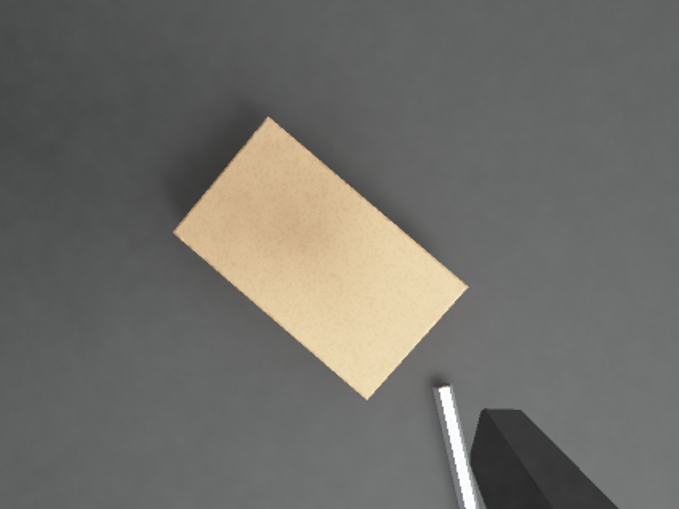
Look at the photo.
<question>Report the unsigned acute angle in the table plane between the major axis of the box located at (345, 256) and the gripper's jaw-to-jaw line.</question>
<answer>38°</answer>
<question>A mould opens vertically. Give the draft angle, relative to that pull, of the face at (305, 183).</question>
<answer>90°</answer>
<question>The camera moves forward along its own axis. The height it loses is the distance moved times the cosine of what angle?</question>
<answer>2°</answer>
